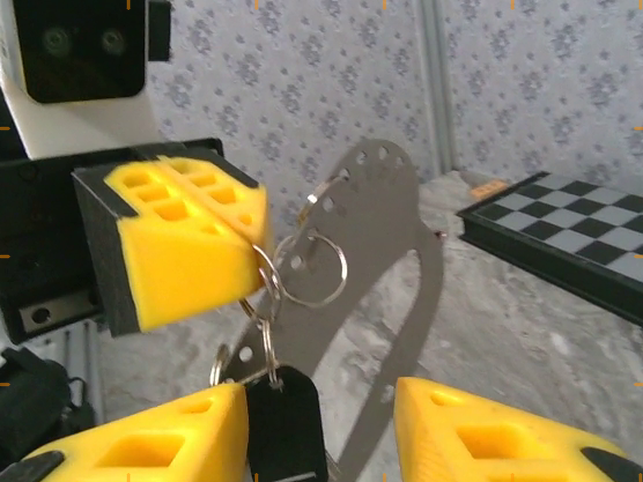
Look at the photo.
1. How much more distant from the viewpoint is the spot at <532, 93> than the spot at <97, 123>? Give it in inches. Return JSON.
{"result_in": 21.7}
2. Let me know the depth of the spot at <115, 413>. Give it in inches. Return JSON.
{"result_in": 20.8}
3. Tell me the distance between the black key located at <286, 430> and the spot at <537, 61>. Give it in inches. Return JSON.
{"result_in": 29.4}
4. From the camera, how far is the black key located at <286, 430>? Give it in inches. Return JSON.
{"result_in": 3.9}
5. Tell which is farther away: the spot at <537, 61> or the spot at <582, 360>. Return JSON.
{"result": "spot at <537, 61>"}
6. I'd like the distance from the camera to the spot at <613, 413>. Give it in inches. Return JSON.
{"result_in": 15.2}
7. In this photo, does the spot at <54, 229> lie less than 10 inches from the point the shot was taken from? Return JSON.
{"result": true}
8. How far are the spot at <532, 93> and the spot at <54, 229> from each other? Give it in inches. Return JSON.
{"result_in": 29.2}
